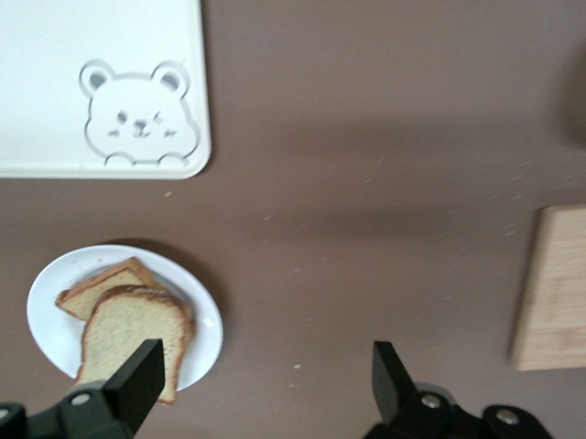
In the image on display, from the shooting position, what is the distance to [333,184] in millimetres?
392

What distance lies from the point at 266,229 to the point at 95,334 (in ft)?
0.712

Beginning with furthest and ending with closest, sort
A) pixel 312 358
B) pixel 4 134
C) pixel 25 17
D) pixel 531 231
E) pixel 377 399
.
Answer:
pixel 312 358
pixel 531 231
pixel 4 134
pixel 25 17
pixel 377 399

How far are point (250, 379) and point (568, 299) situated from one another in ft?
1.406

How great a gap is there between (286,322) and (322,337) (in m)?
0.055

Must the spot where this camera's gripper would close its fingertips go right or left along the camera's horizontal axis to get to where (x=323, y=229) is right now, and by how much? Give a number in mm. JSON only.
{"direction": "right", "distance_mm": 44}

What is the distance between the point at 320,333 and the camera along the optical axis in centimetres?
47.0

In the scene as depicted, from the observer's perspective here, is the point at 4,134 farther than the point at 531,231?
No

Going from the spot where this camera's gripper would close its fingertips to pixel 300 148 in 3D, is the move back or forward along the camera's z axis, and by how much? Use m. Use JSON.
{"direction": "forward", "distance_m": 0.213}

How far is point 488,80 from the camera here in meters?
0.353

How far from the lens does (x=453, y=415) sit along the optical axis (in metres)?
0.099

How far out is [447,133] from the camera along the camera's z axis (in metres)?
0.372

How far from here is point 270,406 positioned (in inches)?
20.51

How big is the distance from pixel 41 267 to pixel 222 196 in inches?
9.60

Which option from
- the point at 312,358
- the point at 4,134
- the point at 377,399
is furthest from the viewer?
the point at 312,358

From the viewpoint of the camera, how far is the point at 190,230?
411 millimetres

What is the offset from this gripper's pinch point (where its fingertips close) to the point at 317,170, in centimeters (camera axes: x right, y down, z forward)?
(3.5, -11.5, 22.2)

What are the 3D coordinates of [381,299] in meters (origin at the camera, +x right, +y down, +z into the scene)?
(0.110, 0.100, 0.452)

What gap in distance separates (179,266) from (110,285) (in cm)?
7.8

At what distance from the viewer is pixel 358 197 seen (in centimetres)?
39.8

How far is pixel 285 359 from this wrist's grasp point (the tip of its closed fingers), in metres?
0.350

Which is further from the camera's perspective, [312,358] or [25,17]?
[312,358]

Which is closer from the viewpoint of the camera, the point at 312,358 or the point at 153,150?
the point at 153,150

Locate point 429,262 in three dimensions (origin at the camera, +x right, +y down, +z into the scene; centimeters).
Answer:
(16.4, 5.1, 43.2)

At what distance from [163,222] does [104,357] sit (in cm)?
16.0

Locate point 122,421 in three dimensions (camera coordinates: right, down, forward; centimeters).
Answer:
(-5.6, 6.5, 11.3)

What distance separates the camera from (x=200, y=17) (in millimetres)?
328
